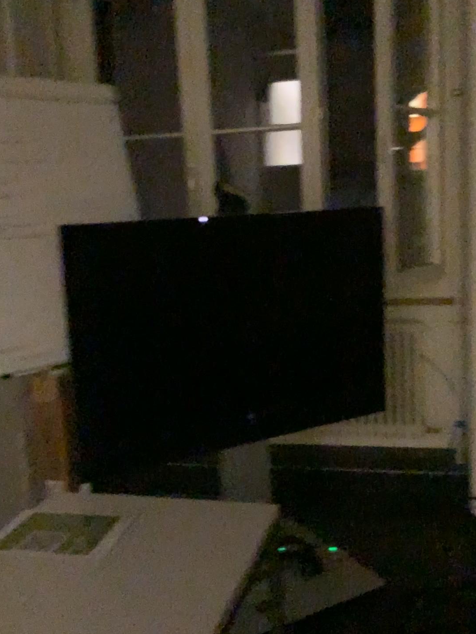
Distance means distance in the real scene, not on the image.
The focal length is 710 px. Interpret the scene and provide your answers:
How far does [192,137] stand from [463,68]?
1.38 metres

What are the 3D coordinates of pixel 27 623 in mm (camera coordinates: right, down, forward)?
(-374, 544, 1277)

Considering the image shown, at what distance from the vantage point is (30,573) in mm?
1445

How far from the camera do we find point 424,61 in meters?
3.40

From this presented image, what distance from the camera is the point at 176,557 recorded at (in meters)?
1.46

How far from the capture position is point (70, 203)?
2731mm

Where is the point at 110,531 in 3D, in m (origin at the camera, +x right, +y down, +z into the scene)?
(-0.29, 0.48, 1.60)

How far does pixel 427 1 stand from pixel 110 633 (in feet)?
10.4

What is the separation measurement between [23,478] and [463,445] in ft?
7.04

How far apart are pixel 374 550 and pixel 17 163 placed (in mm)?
2045

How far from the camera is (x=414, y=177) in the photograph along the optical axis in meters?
3.40

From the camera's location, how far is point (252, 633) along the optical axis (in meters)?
2.36

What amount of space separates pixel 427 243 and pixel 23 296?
1989mm

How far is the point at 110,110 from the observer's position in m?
2.90

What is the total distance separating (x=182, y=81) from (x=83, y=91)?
100 centimetres

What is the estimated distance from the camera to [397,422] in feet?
11.9

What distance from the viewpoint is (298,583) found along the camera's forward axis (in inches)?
104

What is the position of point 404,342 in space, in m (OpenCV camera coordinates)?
(0.84, 0.13, 3.56)
